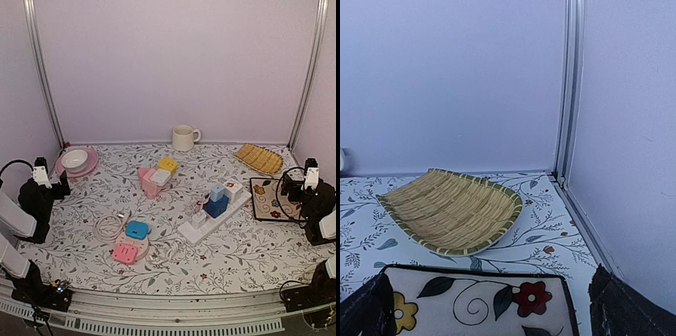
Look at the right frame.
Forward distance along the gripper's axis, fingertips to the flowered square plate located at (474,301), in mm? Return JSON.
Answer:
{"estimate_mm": 77}
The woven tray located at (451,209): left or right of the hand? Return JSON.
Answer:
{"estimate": "left"}
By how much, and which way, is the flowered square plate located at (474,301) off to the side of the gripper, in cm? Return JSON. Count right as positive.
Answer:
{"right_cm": -1.6}
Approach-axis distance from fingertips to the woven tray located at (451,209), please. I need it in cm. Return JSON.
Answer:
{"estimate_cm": 24.3}
